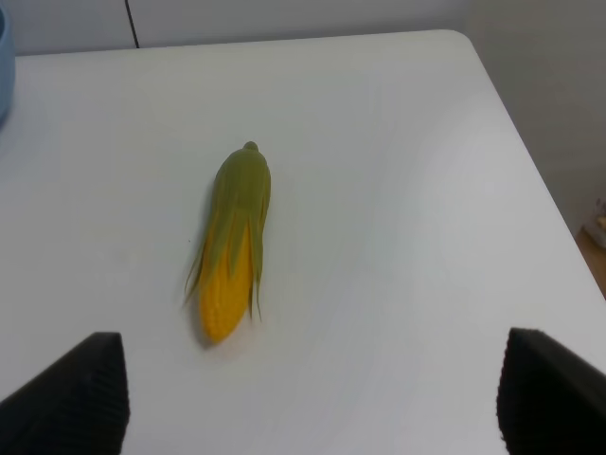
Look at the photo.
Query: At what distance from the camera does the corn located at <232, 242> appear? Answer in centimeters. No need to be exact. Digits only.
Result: 43
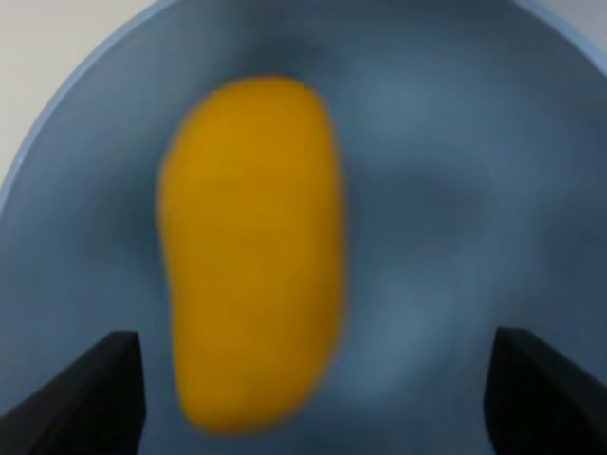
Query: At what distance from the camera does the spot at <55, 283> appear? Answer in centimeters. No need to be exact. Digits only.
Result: 21
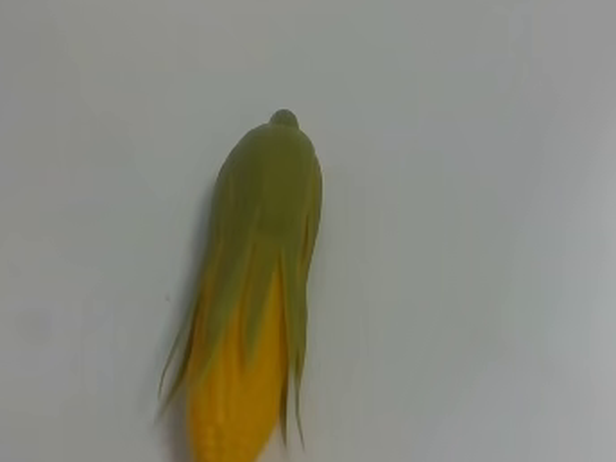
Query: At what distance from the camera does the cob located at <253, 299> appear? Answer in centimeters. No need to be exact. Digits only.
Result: 43
